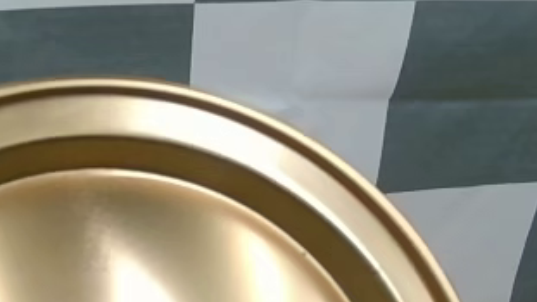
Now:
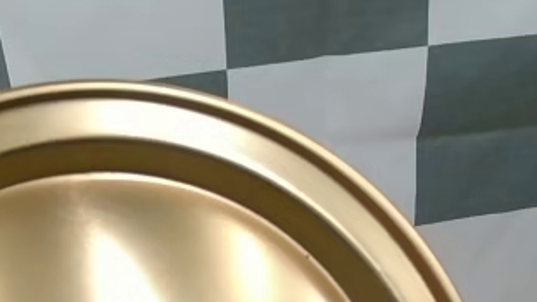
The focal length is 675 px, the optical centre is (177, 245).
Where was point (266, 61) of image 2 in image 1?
out of view
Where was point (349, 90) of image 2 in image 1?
[326, 41]
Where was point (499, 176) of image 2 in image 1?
[467, 149]
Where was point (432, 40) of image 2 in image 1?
out of view
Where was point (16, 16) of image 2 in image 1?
out of view
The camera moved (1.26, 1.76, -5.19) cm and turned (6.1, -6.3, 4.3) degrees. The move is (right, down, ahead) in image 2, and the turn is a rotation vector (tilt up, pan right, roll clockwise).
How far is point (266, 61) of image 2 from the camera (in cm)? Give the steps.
In image 1: out of view, so can't triangulate
Estimated depth ~ 49.7 cm
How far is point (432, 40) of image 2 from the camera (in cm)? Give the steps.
In image 1: out of view, so can't triangulate
Estimated depth ~ 50.3 cm
